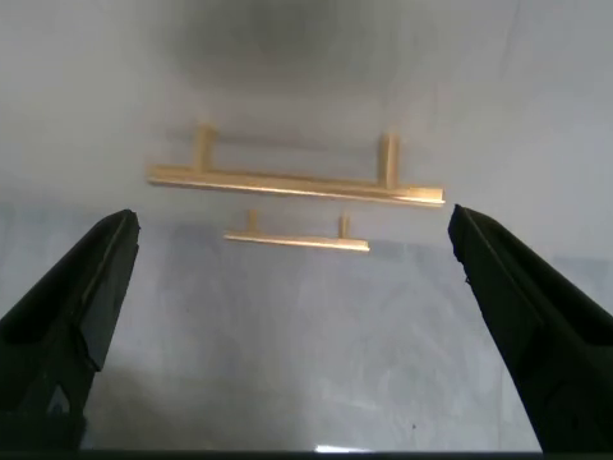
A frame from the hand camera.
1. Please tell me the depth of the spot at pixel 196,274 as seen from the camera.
631 mm
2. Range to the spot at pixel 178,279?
630 mm
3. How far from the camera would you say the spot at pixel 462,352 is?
630 mm
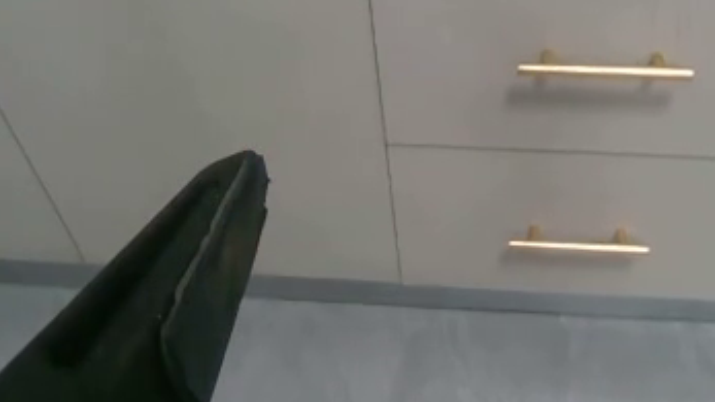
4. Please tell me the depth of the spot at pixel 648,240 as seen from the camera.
725 mm
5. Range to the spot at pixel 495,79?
613 mm
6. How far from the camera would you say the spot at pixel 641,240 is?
726 mm
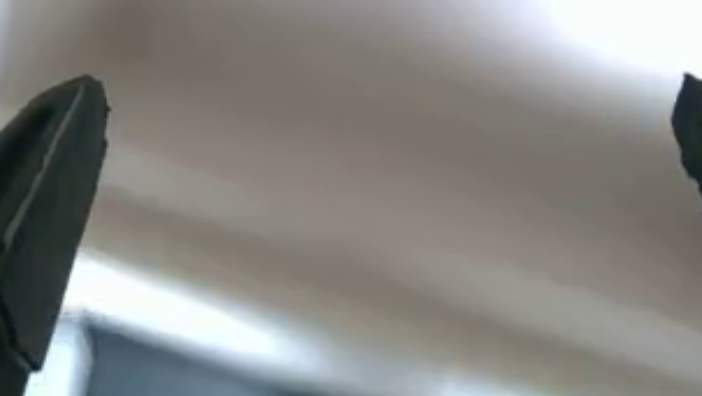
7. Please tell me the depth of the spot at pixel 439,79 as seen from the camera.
397 mm
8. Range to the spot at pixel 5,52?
280 mm
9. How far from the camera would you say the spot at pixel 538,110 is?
398 mm
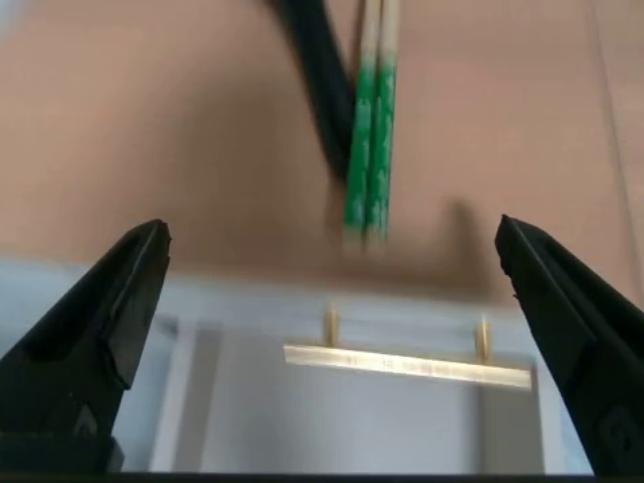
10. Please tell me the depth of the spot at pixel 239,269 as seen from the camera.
173 mm
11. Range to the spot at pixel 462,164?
198 mm
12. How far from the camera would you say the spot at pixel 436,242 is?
184 mm
